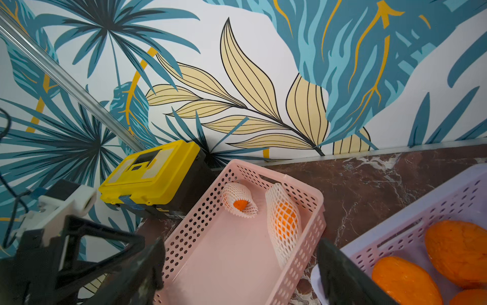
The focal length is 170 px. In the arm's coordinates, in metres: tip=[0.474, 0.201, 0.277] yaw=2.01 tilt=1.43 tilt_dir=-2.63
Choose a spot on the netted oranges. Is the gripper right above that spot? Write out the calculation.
Netted oranges: at (284, 222)
Where the gripper would land: below the picture
Error right in the picture ≈ -0.011 m
Error up in the picture ≈ 0.128 m
Picture right, in the arm's axes = (cos(yaw), sin(yaw)) = (cos(2.01), sin(2.01)) = (-0.425, 0.905)
Picture up, in the arm's axes = (-sin(yaw), cos(yaw)) = (-0.905, -0.425)
Move = error right × picture right + error up × picture up = -0.011 × (-0.425, 0.905) + 0.128 × (-0.905, -0.425) = (-0.111, -0.064) m
Goal = tip + move = (0.474, 0.201) + (-0.111, -0.064) = (0.363, 0.137) m
Distance to move = √((-0.111)² + (-0.064)²) = 0.128 m
Lined up (within 0.02 m)? 0.128 ≥ 0.02, so no
